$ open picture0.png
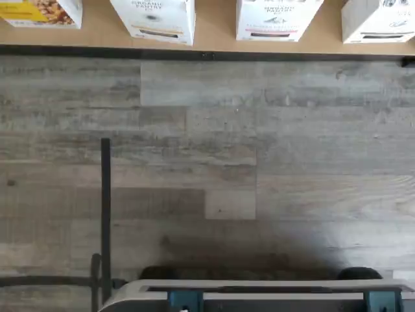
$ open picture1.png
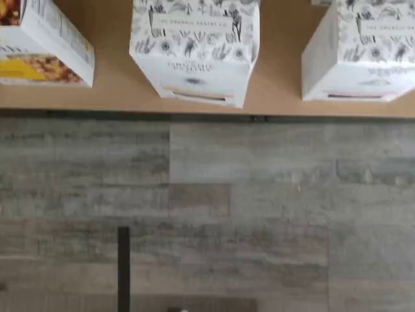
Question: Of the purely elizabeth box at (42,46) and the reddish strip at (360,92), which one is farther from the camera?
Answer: reddish strip

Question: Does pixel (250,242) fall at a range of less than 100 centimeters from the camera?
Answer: yes

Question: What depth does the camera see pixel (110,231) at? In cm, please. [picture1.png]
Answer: 61.8

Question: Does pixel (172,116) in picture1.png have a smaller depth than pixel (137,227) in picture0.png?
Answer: yes

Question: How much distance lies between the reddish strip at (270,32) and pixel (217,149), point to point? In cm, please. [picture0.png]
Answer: 25.4

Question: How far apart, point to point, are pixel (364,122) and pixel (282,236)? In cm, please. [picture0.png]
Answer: 29.4

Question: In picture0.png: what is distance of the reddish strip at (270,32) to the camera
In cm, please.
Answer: 69.7

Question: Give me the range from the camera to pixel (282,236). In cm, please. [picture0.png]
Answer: 80.9

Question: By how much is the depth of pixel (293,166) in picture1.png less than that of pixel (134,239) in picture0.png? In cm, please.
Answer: 19.7

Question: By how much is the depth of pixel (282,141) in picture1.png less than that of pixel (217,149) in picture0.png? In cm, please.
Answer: 19.8

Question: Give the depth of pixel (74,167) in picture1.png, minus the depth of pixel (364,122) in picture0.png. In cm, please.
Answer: -19.1

